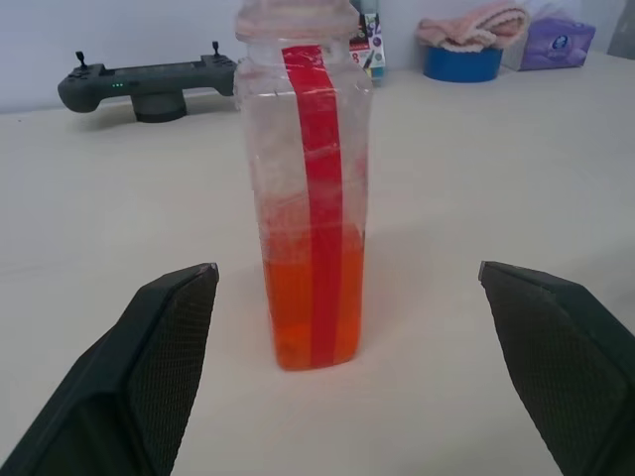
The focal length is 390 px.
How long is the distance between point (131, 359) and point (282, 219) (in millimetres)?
88

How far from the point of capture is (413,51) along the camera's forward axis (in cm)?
68.0

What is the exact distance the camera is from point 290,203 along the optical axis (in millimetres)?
141

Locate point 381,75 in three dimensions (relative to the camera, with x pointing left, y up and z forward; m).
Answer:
(-0.098, 0.250, 0.596)

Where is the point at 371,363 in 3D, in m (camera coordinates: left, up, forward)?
(-0.027, -0.061, 0.192)

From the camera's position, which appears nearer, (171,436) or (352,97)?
(171,436)

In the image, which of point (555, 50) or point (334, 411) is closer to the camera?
point (334, 411)

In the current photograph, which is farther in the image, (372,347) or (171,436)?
(372,347)

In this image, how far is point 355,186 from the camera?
14.4 cm

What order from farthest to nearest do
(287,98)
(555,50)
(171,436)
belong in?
(555,50) → (287,98) → (171,436)

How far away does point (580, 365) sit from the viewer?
2.55 inches

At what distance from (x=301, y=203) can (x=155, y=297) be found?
0.075m

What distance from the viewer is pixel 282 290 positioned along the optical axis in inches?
6.31

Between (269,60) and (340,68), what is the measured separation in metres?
0.023

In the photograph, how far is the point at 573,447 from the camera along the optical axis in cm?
6.6

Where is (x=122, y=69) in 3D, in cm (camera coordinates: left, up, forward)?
(24.9, 21.8, 49.8)

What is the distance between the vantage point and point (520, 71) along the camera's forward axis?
0.662 metres

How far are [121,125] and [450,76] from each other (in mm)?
486

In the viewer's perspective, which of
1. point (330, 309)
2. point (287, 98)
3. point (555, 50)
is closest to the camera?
point (287, 98)

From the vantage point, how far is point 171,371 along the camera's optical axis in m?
0.072

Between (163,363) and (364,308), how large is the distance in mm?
162

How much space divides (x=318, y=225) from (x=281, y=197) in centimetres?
1.8

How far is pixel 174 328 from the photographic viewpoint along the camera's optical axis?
0.243 ft
